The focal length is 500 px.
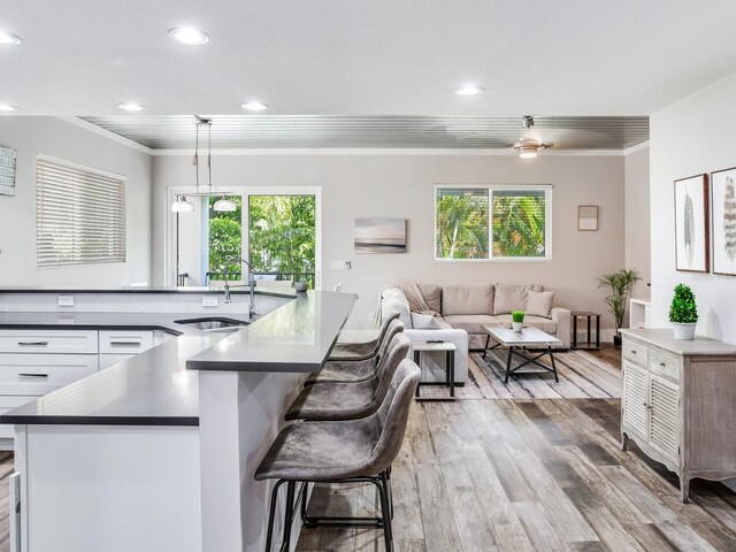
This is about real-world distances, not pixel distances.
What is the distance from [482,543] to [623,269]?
616 centimetres

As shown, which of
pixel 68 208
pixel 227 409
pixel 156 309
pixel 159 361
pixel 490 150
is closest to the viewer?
pixel 227 409

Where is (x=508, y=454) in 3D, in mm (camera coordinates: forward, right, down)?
(3312, 930, 1180)

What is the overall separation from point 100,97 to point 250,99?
939mm

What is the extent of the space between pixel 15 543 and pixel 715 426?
3.19 metres

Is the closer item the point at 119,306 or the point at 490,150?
the point at 119,306

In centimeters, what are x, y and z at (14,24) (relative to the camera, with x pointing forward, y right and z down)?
(219, -154, -109)

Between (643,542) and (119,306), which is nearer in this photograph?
(643,542)

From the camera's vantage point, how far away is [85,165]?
5.68m

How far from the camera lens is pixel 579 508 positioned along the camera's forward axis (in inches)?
103

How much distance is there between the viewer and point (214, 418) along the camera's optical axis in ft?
4.91

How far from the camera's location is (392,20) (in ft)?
7.05

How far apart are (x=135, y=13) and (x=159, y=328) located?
1.86 metres

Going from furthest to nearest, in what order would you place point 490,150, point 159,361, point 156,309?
1. point 490,150
2. point 156,309
3. point 159,361

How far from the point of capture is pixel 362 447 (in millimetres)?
1771

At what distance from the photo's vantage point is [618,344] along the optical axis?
7.11 meters

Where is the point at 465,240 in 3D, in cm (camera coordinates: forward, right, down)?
(745, 144, -52)

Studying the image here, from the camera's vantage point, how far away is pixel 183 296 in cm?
386

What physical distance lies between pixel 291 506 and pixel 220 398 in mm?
622

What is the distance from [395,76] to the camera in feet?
9.31

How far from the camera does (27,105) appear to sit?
3.37 meters

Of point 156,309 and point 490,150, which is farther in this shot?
point 490,150

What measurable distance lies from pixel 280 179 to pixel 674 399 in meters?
5.81
